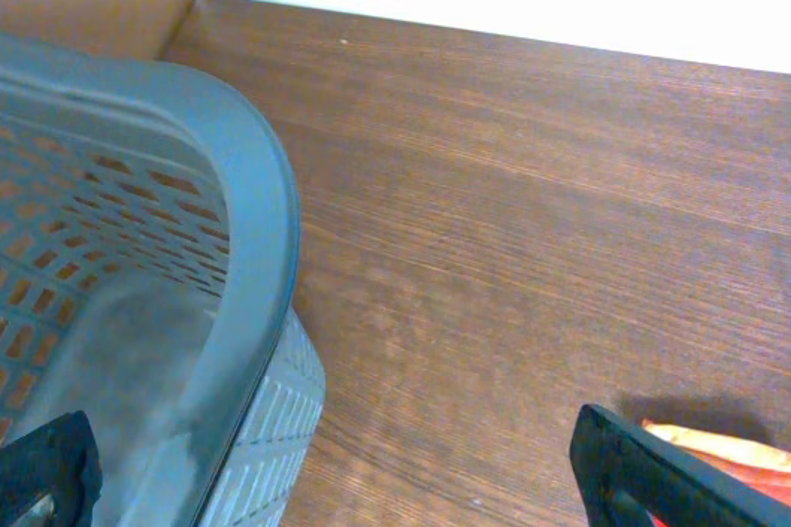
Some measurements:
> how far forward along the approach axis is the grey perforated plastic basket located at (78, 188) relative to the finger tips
18.6 cm
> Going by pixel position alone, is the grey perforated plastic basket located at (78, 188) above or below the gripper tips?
Above
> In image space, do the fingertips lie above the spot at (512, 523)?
Yes
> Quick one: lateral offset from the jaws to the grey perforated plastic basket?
Left by 14.3 cm
